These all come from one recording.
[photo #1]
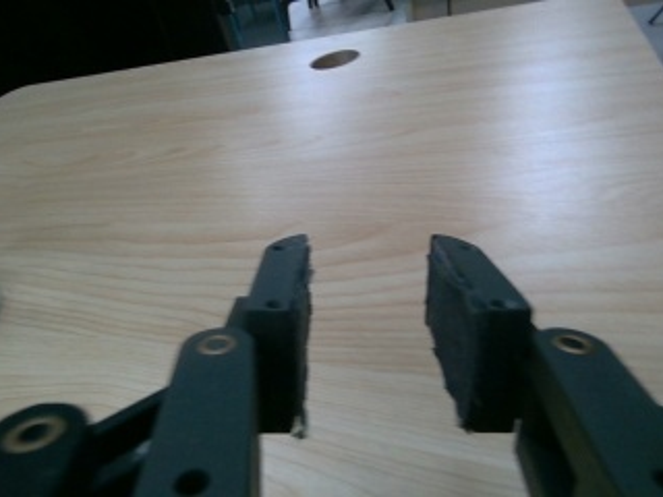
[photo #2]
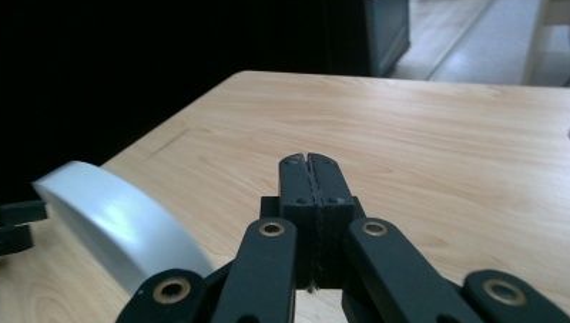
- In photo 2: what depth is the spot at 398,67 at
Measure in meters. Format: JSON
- {"value_m": 1.783}
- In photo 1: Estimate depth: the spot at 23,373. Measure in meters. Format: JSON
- {"value_m": 0.203}
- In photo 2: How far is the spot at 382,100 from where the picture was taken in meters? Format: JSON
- {"value_m": 0.403}
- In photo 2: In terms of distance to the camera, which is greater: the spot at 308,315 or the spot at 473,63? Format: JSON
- {"value": "spot at 473,63"}
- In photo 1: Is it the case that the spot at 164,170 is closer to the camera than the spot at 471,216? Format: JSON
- {"value": false}
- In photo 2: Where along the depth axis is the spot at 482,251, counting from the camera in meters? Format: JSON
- {"value_m": 0.217}
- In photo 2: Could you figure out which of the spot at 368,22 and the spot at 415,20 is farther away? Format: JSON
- {"value": "spot at 415,20"}
